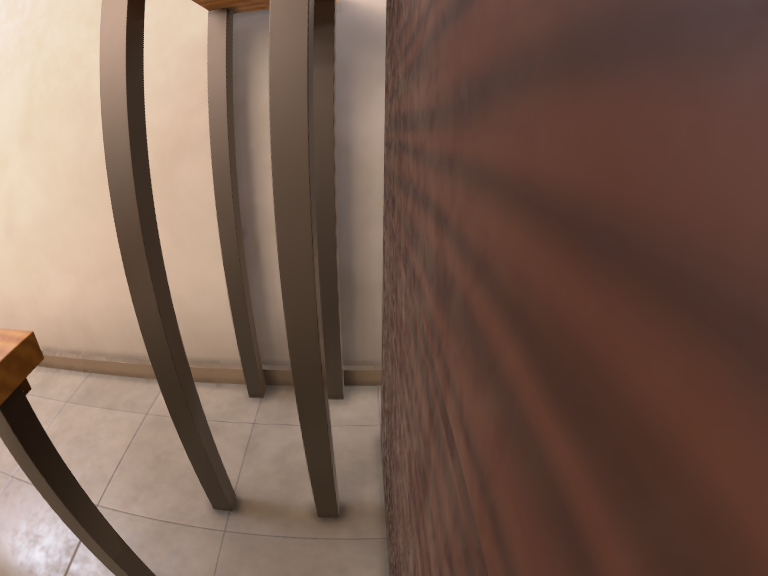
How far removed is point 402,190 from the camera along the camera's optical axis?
46.9 cm

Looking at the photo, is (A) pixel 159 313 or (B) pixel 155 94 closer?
(A) pixel 159 313

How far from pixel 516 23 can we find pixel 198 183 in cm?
126.9

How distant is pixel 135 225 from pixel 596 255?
0.704 m

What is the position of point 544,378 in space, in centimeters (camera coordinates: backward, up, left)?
(-9.7, -2.5, -4.3)

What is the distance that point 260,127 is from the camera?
1.096 meters

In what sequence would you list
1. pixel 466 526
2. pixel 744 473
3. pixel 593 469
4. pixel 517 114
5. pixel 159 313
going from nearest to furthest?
pixel 744 473 < pixel 593 469 < pixel 517 114 < pixel 466 526 < pixel 159 313

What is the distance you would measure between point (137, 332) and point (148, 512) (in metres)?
0.771

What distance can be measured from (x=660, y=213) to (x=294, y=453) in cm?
127.9

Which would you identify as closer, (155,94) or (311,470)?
(311,470)

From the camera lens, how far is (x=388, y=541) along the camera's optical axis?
0.834 metres

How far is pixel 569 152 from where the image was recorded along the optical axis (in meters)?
0.081

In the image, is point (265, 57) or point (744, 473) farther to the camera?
point (265, 57)

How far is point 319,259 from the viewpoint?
1176mm

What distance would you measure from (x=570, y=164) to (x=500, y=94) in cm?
5.7

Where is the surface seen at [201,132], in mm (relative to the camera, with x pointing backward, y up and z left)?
(-1084, 499, 586)

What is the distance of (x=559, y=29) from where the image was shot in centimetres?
7.5

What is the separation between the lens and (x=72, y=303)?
4.279 ft

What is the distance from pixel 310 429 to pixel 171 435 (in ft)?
2.441

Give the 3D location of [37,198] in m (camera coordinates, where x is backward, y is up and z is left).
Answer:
(-1.101, 0.363, 1.406)

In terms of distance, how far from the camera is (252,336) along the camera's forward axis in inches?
50.84

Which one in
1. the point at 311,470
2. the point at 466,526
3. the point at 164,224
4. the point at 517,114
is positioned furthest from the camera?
the point at 164,224

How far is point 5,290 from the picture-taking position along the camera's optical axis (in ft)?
4.104
